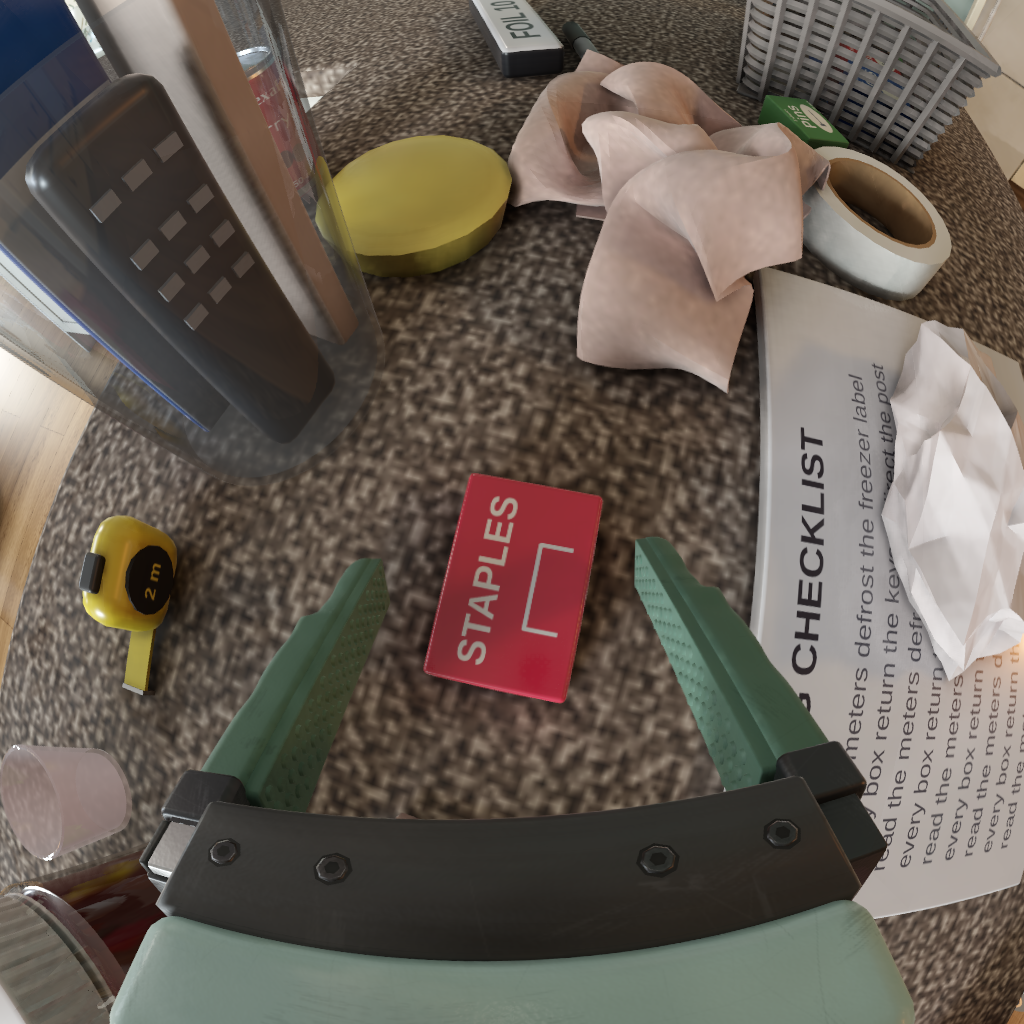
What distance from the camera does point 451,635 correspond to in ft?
0.575

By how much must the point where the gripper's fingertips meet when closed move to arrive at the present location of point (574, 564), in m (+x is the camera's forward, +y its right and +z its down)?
(0.014, 0.022, -0.001)

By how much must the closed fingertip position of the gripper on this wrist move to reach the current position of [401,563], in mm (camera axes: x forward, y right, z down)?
(39, -44, 1)

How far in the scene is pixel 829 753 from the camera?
2.61 inches

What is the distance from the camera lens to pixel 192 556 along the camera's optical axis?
0.692ft

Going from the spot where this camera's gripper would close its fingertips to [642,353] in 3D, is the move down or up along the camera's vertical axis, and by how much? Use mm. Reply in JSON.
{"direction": "up", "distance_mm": 88}

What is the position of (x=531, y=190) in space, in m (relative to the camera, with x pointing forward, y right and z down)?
(0.241, 0.010, -0.170)

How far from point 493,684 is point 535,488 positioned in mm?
71

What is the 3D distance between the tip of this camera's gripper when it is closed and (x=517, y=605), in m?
0.016

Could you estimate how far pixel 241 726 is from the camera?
3.40 inches

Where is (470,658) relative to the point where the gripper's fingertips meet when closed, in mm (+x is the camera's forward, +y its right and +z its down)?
(6, -13, 30)

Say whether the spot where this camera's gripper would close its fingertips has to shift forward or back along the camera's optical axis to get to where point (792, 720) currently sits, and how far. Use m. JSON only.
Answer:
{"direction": "back", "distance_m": 0.090}

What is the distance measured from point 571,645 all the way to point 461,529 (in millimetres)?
56

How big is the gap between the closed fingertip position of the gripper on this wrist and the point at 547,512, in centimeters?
3.1

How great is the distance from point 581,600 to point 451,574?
0.151 feet

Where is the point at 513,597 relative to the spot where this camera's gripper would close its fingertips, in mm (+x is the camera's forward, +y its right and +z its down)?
(11, 1, 10)

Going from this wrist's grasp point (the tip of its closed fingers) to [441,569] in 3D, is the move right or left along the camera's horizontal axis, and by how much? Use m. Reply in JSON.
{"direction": "left", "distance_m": 0.027}

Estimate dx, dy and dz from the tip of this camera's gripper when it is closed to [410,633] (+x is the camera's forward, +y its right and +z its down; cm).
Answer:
(3.1, -3.9, 2.8)

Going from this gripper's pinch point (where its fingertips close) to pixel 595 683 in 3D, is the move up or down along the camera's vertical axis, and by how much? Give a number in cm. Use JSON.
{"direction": "down", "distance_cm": 4.5}

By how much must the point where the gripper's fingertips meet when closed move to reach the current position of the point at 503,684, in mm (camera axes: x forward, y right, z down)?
(3, -2, 39)
